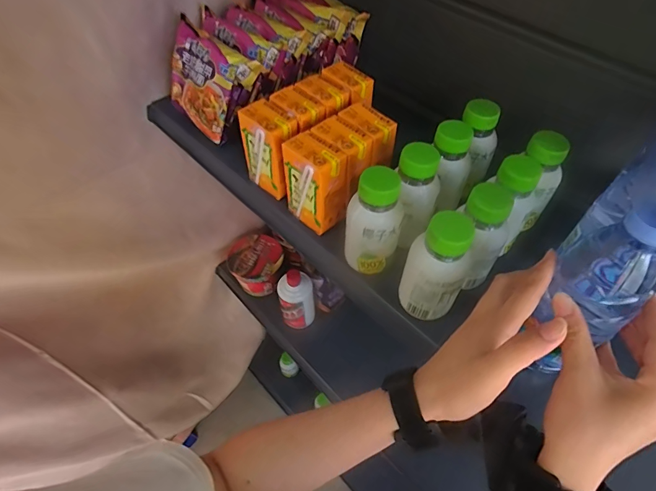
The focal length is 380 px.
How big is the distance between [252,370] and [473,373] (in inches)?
46.99

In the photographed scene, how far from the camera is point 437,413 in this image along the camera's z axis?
0.886ft

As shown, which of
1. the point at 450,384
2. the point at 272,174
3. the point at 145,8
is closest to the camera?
the point at 450,384

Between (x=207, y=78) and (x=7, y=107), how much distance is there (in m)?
0.237

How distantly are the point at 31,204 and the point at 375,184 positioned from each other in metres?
0.567

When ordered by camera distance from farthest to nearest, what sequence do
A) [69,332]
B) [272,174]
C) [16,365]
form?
[69,332] → [16,365] → [272,174]

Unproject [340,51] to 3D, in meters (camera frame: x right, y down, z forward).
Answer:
(0.022, -0.321, 0.629)

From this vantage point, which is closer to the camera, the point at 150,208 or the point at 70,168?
the point at 70,168

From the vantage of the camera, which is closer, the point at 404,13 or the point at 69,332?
the point at 404,13

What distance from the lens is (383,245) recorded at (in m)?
0.397

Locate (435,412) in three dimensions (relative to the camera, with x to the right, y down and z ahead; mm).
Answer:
(78, 120, 269)

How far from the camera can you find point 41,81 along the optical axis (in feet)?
1.676

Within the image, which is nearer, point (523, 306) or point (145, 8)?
point (523, 306)

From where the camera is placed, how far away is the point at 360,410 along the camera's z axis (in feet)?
0.976

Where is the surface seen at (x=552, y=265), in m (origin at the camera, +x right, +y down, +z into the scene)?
(0.178, 0.016, 0.290)

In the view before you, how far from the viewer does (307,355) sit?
1.158 m

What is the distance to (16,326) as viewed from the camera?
0.753 m

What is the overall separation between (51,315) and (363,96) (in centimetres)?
73.4

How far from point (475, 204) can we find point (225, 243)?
0.772 meters

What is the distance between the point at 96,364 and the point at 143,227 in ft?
1.187

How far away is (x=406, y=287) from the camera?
1.260ft

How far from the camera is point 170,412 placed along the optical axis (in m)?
1.177

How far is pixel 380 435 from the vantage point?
11.29 inches
